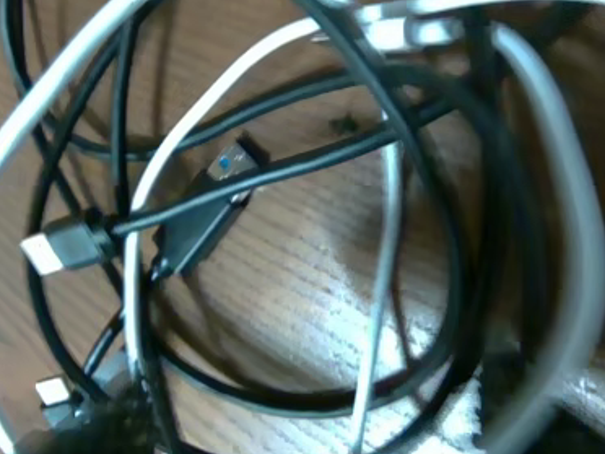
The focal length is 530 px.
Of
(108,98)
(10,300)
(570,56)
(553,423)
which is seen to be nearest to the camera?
(553,423)

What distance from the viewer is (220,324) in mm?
153

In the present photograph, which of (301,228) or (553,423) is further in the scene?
(301,228)

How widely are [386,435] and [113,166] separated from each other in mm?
103

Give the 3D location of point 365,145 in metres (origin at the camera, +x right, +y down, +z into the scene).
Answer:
(0.013, -0.017, 0.110)

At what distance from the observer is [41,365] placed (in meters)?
0.211

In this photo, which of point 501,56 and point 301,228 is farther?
point 301,228

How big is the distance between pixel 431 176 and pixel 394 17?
31 millimetres

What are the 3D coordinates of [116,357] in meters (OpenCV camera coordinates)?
(-0.064, 0.044, 0.180)

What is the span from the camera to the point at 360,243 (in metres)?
0.124

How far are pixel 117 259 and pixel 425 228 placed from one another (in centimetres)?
10.5

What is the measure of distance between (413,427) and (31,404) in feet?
0.562

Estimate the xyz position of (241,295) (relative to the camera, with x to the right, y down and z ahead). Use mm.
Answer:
(-17, 19, 147)

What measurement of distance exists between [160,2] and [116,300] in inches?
3.79

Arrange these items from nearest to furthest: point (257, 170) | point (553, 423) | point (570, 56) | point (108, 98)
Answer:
point (553, 423) < point (570, 56) < point (257, 170) < point (108, 98)

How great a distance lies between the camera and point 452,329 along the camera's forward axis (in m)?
0.111

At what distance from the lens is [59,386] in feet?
0.669

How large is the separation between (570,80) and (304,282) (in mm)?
74

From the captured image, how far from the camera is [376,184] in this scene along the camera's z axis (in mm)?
120

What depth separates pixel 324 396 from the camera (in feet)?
0.448

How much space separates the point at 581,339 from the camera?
0.100 metres

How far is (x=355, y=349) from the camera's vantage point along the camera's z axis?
129 millimetres

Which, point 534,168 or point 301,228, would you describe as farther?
point 301,228
